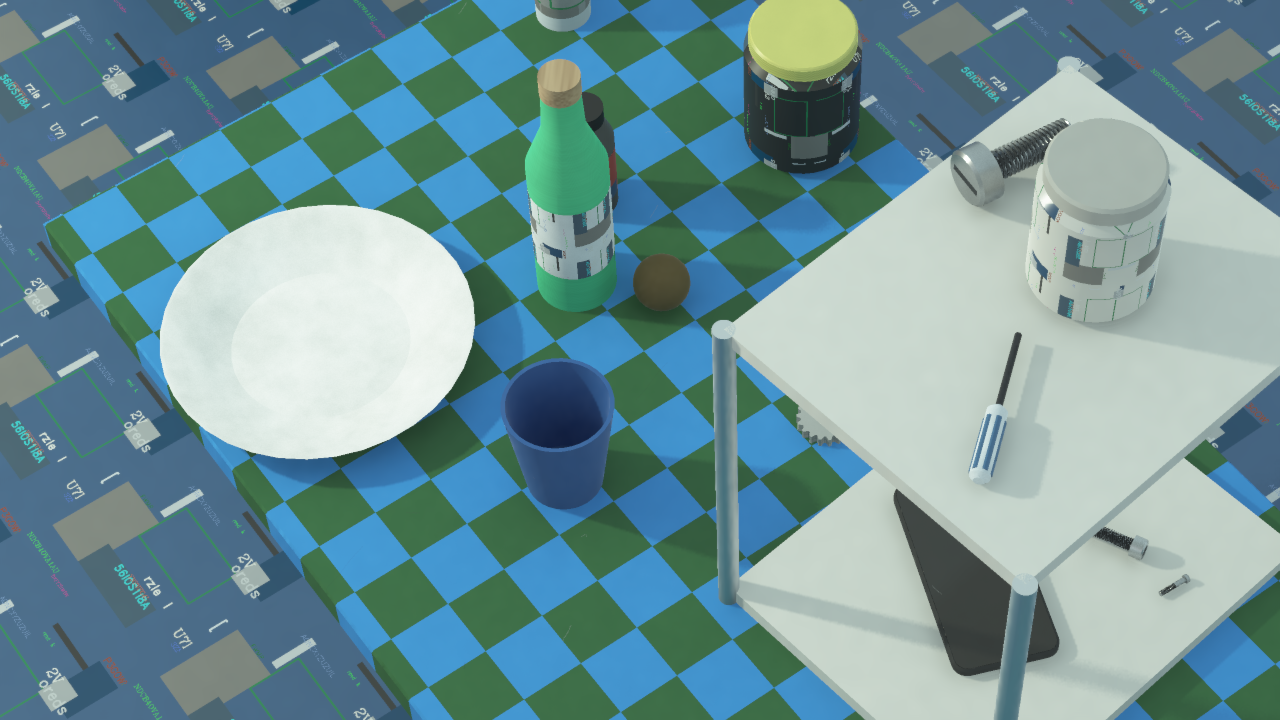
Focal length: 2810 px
Query: Which one is more distant from the lens: the spot at <60, 635> or the plate located at <317, 332>?
Result: the spot at <60, 635>
Query: Estimate depth: the ball located at <661, 282>.
Result: around 2.06 metres
Query: 1.2 metres — is the bolt located at <1125, 542> closer than that to the camera?
Result: no
Query: Measure the straight-line distance from the plate located at <317, 332> to the spot at <60, 635>.
Result: around 0.75 metres
Query: From this vantage point, how far off is the spot at <158, 191>?
Result: around 2.18 metres
